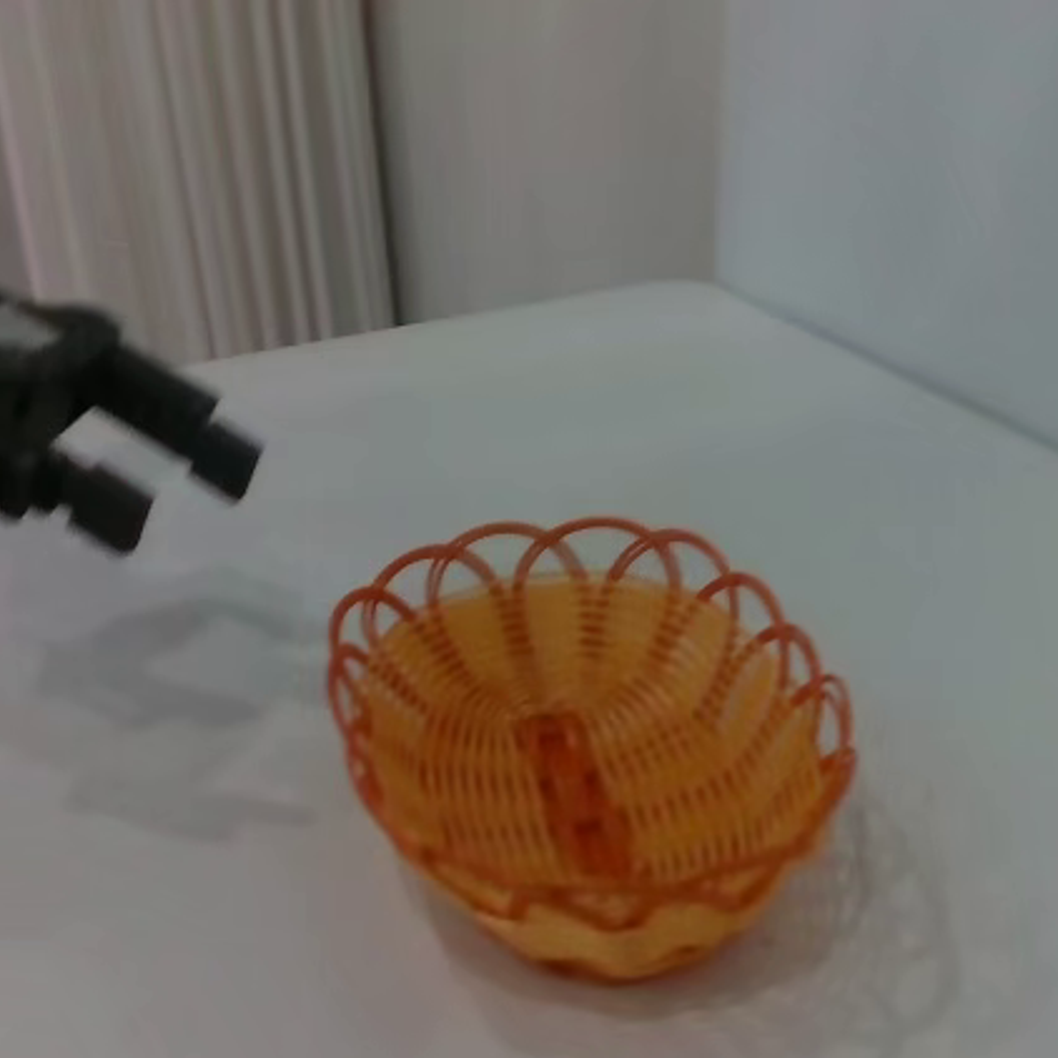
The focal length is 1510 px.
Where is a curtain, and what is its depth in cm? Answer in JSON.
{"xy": [181, 174], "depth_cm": 164.5}
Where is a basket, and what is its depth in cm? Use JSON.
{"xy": [592, 753], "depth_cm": 42.3}
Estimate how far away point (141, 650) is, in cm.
50.0
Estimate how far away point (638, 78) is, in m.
1.115
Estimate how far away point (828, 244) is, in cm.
72.9
